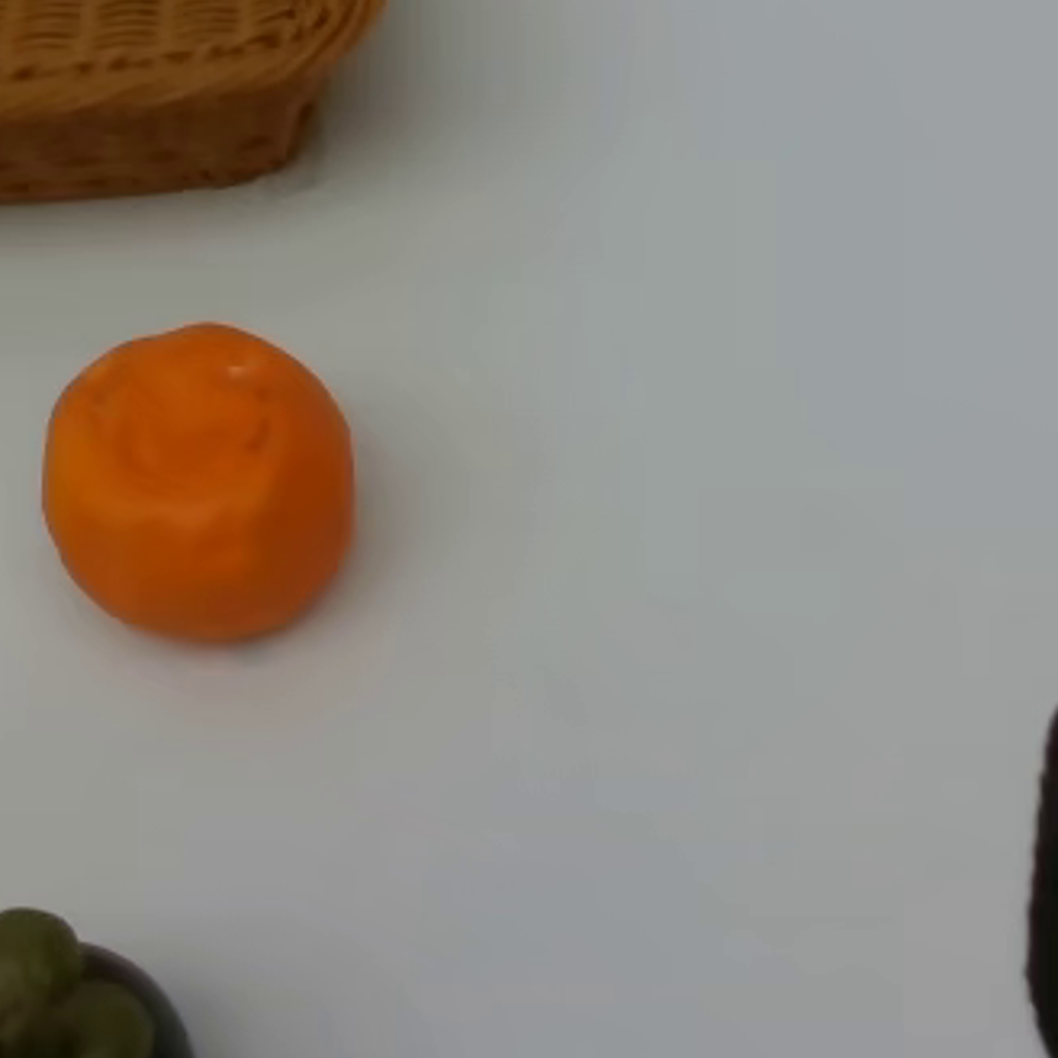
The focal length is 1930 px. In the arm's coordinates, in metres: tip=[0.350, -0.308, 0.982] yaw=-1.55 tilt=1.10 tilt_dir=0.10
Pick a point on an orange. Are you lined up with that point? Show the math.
Orange: pixel (197, 477)
Spot straight below the gripper: below the picture
Offset right in the picture ~ -0.055 m
Offset up in the picture ~ 0.190 m
Picture right, in the arm's axes = (cos(yaw), sin(yaw)) = (cos(-1.55), sin(-1.55)) = (0.021, -1.000)
Picture up, in the arm's axes = (-sin(yaw), cos(yaw)) = (1.000, 0.021)
Move = offset right * picture right + offset up * picture up = -0.055 * (0.021, -1.000) + 0.190 * (1.000, 0.021) = (0.189, 0.059) m
Target = tip + move = (0.350, -0.308) + (0.189, 0.059) = (0.539, -0.249) m
Length of the move = sqrt(0.189**2 + 0.059**2) = 0.198 m
Lined up (within 0.02 m)? 0.198 >= 0.02, so no
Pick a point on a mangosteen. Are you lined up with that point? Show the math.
Mangosteen: pixel (33, 1008)
Spot straight below the gripper: below the picture
Offset right in the picture ~ -0.078 m
Offset up in the picture ~ 0.074 m
Picture right, in the arm's axes = (cos(yaw), sin(yaw)) = (cos(-1.55), sin(-1.55)) = (0.021, -1.000)
Picture up, in the arm's axes = (-sin(yaw), cos(yaw)) = (1.000, 0.021)
Move = offset right * picture right + offset up * picture up = -0.078 * (0.021, -1.000) + 0.074 * (1.000, 0.021) = (0.072, 0.080) m
Target = tip + move = (0.350, -0.308) + (0.072, 0.080) = (0.422, -0.228) m
Length of the move = sqrt(0.072**2 + 0.080**2) = 0.108 m
Lined up (within 0.02 m)? 0.108 >= 0.02, so no
